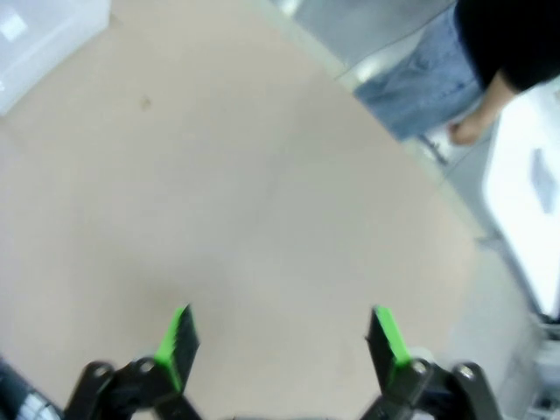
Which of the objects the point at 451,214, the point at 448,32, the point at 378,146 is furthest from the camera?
the point at 448,32

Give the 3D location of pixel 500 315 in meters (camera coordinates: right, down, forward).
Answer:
(1.360, 0.587, 1.596)

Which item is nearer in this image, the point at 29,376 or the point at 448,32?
the point at 29,376

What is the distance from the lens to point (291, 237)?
1.280ft

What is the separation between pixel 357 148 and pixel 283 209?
0.152m

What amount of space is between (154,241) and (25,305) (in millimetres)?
172

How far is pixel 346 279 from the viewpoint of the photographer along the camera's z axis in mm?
413

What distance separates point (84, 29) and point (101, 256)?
0.282 metres

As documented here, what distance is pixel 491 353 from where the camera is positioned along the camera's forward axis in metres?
1.524

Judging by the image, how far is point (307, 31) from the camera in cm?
153.2

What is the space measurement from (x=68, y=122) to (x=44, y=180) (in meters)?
0.073

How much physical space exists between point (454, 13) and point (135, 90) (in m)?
0.729

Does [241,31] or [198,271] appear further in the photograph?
[241,31]

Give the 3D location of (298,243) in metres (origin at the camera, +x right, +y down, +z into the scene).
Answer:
(0.021, 0.028, 0.393)

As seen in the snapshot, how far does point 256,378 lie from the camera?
35.0cm

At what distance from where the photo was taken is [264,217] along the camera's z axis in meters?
0.380

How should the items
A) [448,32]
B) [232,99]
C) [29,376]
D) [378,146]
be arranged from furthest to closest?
[448,32]
[378,146]
[232,99]
[29,376]

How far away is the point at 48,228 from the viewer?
281 millimetres

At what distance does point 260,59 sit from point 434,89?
493 mm

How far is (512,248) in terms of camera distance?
0.657 metres

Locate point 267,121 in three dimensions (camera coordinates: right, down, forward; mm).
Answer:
(-19, -129, 397)

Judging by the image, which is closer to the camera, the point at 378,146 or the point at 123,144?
the point at 123,144

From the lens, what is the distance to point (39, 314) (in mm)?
264
